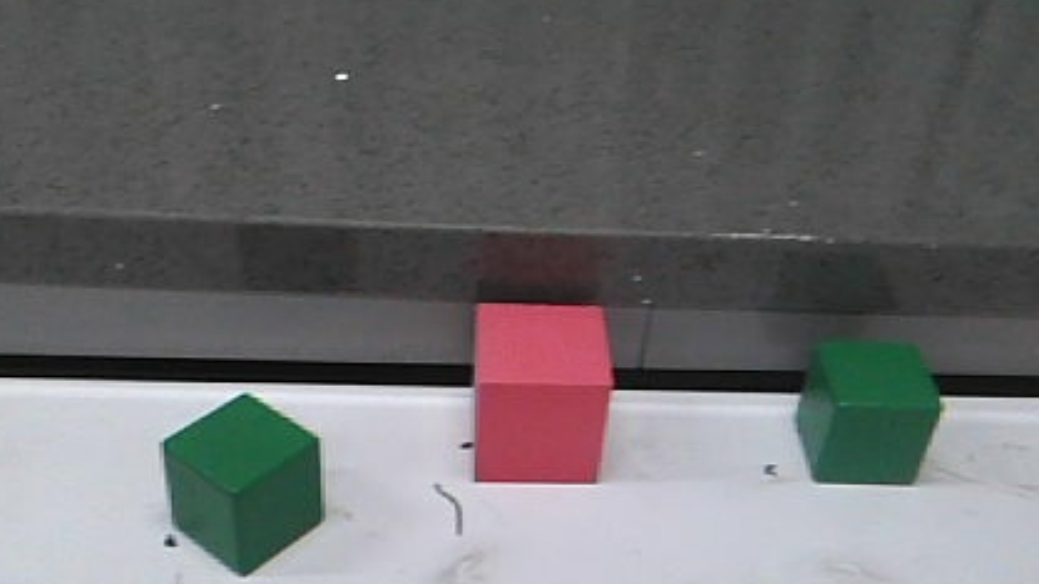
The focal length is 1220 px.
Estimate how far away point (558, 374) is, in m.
0.530
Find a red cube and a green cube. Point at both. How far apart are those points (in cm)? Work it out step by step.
Red cube: at (545, 391), depth ≈ 52.8 cm
Green cube: at (242, 483), depth ≈ 48.5 cm
Offset in the image plane ≈ 12.9 cm
Depth offset = 52.8 - 48.5 = 4.3 cm
Total distance = √(offset in the image plane² + depth offset²) = √(12.9² + 4.3²) = 13.6 cm
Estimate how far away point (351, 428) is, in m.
0.587
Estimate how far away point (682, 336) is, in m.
0.600
